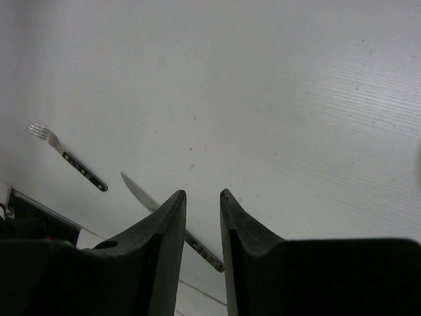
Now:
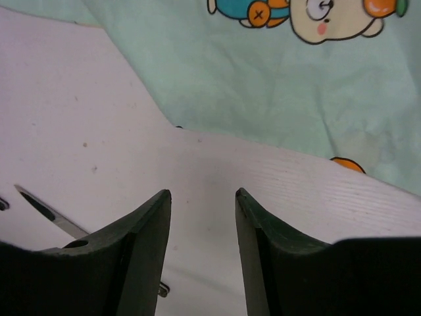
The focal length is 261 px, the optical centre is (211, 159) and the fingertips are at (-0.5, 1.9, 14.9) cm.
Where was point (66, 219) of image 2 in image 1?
[155, 204]
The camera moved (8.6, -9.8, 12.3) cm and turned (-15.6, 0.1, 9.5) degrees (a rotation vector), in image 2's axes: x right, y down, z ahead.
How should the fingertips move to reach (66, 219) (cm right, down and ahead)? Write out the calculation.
Match in image 1: (155, 204)
Lens distortion: small
With the camera's turn undone = (155, 204) rotated by (15.6, -0.1, -9.5) degrees = (158, 141)
Shift in x = 158 − 66 = 92 px
Pixels from centre = 158 − 211 = -53 px
Depth = (focal length × move right − pixels from centre × move ahead) ÷ shift = (261 × 8.6 − (-53) × 12.3) ÷ 92 = (2244.6 − (-651.9)) ÷ 92 = 2896.5 ÷ 92 = 31.5 cm
Right of the camera ≈ -17.8 cm
Down from the camera ≈ 7.3 cm
Offset = (right, down, depth) − fingertips = (-17.8, 7.3, 31.5) − (-0.5, 1.9, 14.9) = (-17.3, 5.4, 16.6) cm
Is that point where the fingertips would close? no
